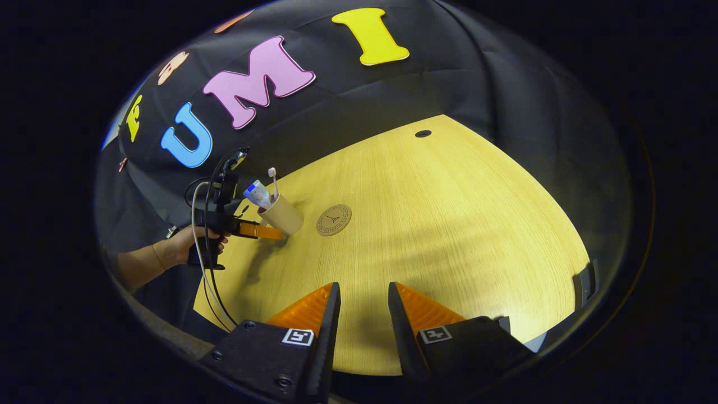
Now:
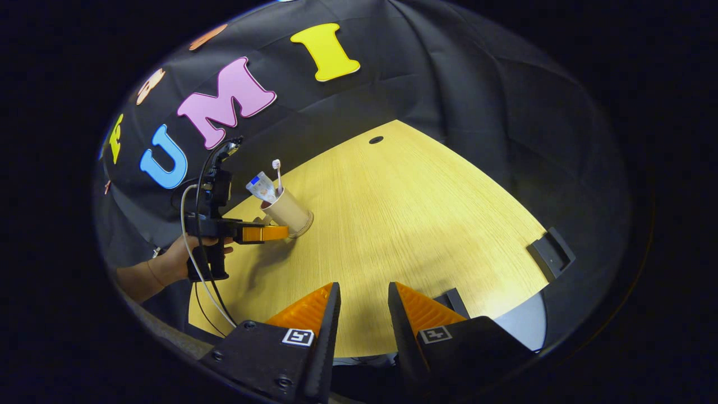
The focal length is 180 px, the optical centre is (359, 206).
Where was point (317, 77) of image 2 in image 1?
[362, 60]
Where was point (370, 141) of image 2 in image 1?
[416, 134]
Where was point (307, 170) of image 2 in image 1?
[343, 159]
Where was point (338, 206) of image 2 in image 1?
[379, 205]
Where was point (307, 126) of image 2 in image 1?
[347, 111]
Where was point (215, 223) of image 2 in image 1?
moved
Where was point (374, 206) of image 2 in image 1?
[423, 210]
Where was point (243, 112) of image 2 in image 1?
[277, 91]
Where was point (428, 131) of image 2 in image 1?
[478, 130]
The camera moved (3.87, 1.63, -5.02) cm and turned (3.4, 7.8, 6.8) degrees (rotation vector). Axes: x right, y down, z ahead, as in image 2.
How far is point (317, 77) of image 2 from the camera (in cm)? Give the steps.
Same point in image 1: (362, 60)
Lens distortion: too large to triangulate
Depth: about 45.5 cm
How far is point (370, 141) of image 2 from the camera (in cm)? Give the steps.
Same point in image 1: (416, 134)
Lens distortion: too large to triangulate
Depth: about 58.7 cm
